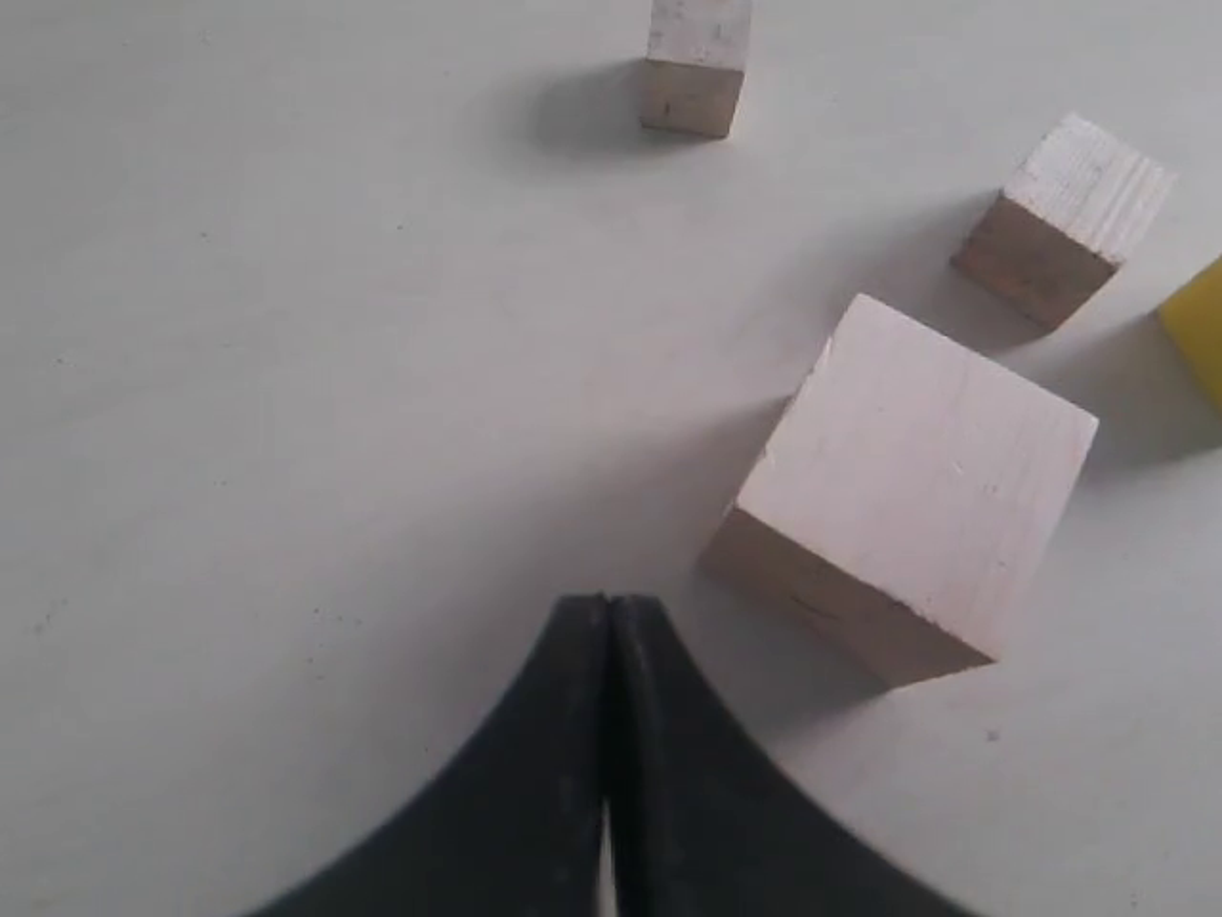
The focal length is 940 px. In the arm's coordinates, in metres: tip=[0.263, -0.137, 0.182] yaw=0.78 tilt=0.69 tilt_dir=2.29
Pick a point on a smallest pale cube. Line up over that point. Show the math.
Smallest pale cube: pixel (695, 62)
Where the gripper would land: (579, 708)
Error right in the image ≈ 0.040 m
Error up in the image ≈ 0.239 m
Image right, in the arm's axes = (cos(yaw), sin(yaw)) = (cos(0.78), sin(0.78)) = (0.711, 0.703)
Image up, in the arm's axes = (-sin(yaw), cos(yaw)) = (-0.703, 0.711)
Move = error right × image right + error up × image up = 0.040 × (0.711, 0.703) + 0.239 × (-0.703, 0.711) = (-0.140, 0.198) m
New position = tip + move = (0.263, -0.137) + (-0.140, 0.198) = (0.123, 0.061) m
Length of the move = √((-0.140)² + 0.198²) = 0.242 m
Lined up already (within 0.02 m)? 0.242 ≥ 0.02, so no
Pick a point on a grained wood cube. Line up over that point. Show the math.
Grained wood cube: pixel (1060, 216)
Where the gripper would land: (579, 708)
Error right in the image ≈ 0.166 m
Error up in the image ≈ 0.166 m
Image right, in the arm's axes = (cos(yaw), sin(yaw)) = (cos(0.78), sin(0.78)) = (0.711, 0.703)
Image up, in the arm's axes = (-sin(yaw), cos(yaw)) = (-0.703, 0.711)
Move = error right × image right + error up × image up = 0.166 × (0.711, 0.703) + 0.166 × (-0.703, 0.711) = (0.001, 0.235) m
New position = tip + move = (0.263, -0.137) + (0.001, 0.235) = (0.264, 0.098) m
Length of the move = √(0.001² + 0.235²) = 0.235 m
Lined up already (within 0.02 m)? 0.235 ≥ 0.02, so no
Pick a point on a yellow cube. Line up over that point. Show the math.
Yellow cube: pixel (1200, 327)
Where the gripper would land: (579, 708)
Error right in the image ≈ 0.230 m
Error up in the image ≈ 0.139 m
Image right, in the arm's axes = (cos(yaw), sin(yaw)) = (cos(0.78), sin(0.78)) = (0.711, 0.703)
Image up, in the arm's axes = (-sin(yaw), cos(yaw)) = (-0.703, 0.711)
Move = error right × image right + error up × image up = 0.230 × (0.711, 0.703) + 0.139 × (-0.703, 0.711) = (0.066, 0.261) m
New position = tip + move = (0.263, -0.137) + (0.066, 0.261) = (0.329, 0.124) m
Length of the move = √(0.066² + 0.261²) = 0.269 m
Lined up already (within 0.02 m)? 0.269 ≥ 0.02, so no
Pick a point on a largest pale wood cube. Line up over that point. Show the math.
Largest pale wood cube: pixel (902, 486)
Where the gripper would land: (579, 708)
Error right in the image ≈ 0.085 m
Error up in the image ≈ 0.058 m
Image right, in the arm's axes = (cos(yaw), sin(yaw)) = (cos(0.78), sin(0.78)) = (0.711, 0.703)
Image up, in the arm's axes = (-sin(yaw), cos(yaw)) = (-0.703, 0.711)
Move = error right × image right + error up × image up = 0.085 × (0.711, 0.703) + 0.058 × (-0.703, 0.711) = (0.020, 0.101) m
New position = tip + move = (0.263, -0.137) + (0.020, 0.101) = (0.283, -0.036) m
Length of the move = √(0.020² + 0.101²) = 0.103 m
Lined up already (within 0.02 m)? 0.103 ≥ 0.02, so no
